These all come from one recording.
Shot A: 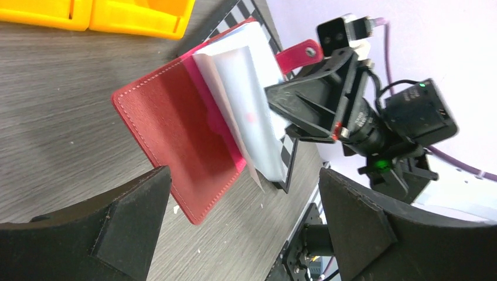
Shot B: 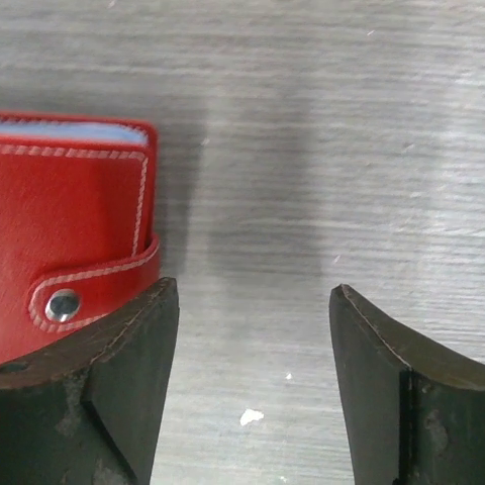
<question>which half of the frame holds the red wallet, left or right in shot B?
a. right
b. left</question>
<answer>b</answer>
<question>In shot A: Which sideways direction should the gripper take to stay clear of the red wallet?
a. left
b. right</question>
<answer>b</answer>
